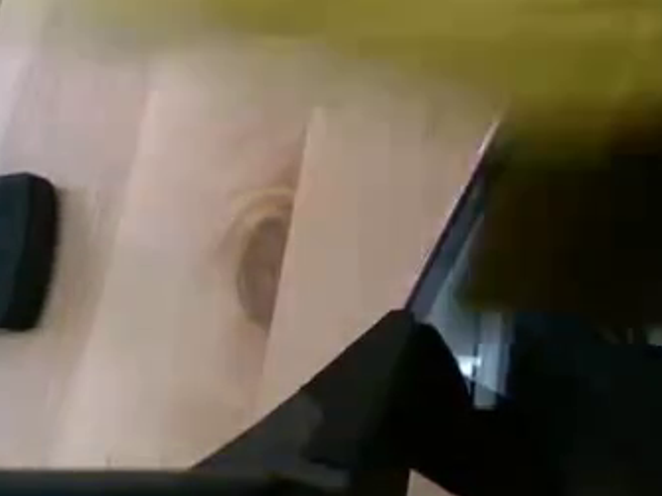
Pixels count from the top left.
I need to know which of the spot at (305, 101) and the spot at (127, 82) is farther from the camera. the spot at (127, 82)
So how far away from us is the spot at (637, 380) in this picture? 0.075 meters
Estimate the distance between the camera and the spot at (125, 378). 0.131 meters
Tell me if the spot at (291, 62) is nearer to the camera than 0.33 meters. yes
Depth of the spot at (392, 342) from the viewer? 0.090 meters
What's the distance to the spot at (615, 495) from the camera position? 0.071 meters
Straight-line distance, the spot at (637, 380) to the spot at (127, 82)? 0.124 meters
